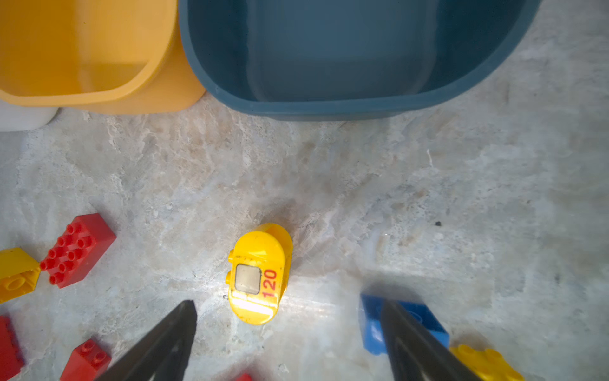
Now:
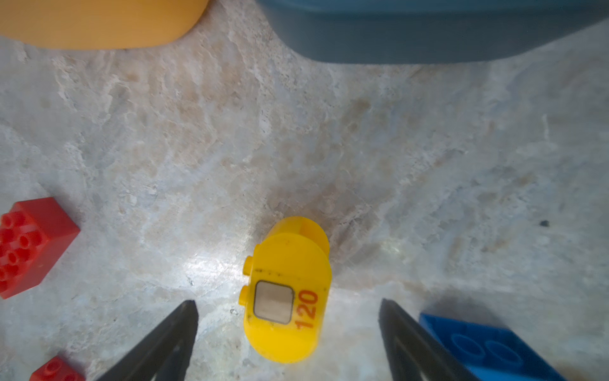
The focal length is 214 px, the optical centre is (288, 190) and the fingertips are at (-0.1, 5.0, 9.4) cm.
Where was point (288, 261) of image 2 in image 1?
[256, 249]
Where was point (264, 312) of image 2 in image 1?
[241, 286]
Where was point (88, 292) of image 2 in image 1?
[118, 285]
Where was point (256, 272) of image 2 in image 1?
[236, 258]
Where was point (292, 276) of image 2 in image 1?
[259, 260]
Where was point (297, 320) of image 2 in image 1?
[263, 291]
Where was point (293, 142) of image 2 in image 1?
[265, 171]
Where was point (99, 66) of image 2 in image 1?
[137, 122]
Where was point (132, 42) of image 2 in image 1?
[160, 110]
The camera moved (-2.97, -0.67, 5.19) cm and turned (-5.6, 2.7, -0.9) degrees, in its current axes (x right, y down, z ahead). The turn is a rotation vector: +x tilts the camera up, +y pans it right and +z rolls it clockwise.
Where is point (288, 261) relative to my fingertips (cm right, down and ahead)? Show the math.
Match in image 1: (256, 249)
Lens distortion: small
Without the rotation = (256, 249) rotated by (5.6, -2.7, 0.9) degrees = (246, 227)
Shift in x = 246 − 288 = -42 px
Pixels from centre = 246 − 288 = -42 px
Depth = (focal length × move right − pixels from centre × move ahead) / shift = (214 × (-2.97) − (-42) × 5.19) / (-42) = (-635.58 − (-217.98)) / (-42) = -417.6 / (-42) = 9.9 cm
Right of the camera ≈ 0.0 cm
Down from the camera ≈ 3.1 cm
Offset = (right, down, depth) − fingertips = (0.0, 3.1, 9.9) − (-0.1, 5.0, 9.4) = (0.1, -1.9, 0.5) cm
Is that point where the fingertips would close? maybe
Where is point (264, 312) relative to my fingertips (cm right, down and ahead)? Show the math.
Match in image 1: (241, 286)
Lens distortion: small
Without the rotation = (241, 286) rotated by (5.6, -2.7, 0.9) degrees = (231, 262)
Shift in y = 262 − 312 = -50 px
Pixels from centre = 262 − 190 = 72 px
Depth = (focal length × move down − pixels from centre × move ahead) / shift = (214 × (-0.67) − 72 × 5.19) / (-50) = (-143.38 − 373.68) / (-50) = -517.06 / (-50) = 10.3 cm
Right of the camera ≈ -1.2 cm
Down from the camera ≈ 5.5 cm
Offset = (right, down, depth) − fingertips = (-1.2, 5.5, 10.3) − (-0.1, 5.0, 9.4) = (-1.1, 0.5, 0.9) cm
Is that point where the fingertips would close? maybe
